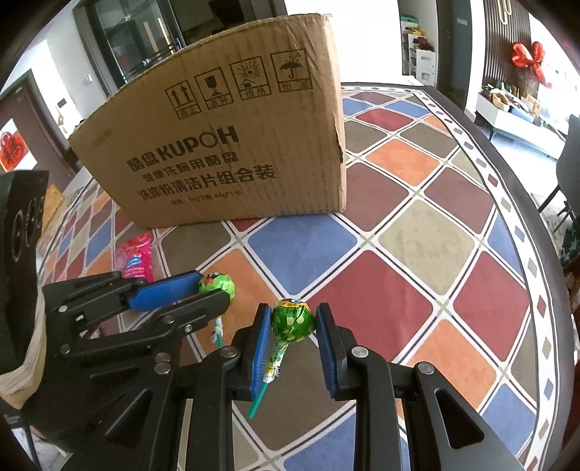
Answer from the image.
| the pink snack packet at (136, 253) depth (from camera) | 6.8 inches. |
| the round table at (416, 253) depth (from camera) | 5.9 inches. |
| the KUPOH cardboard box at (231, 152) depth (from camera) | 5.2 inches. |
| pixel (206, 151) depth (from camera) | 5.1 inches. |
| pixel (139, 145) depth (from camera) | 4.8 inches. |
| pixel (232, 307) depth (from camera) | 6.1 inches. |
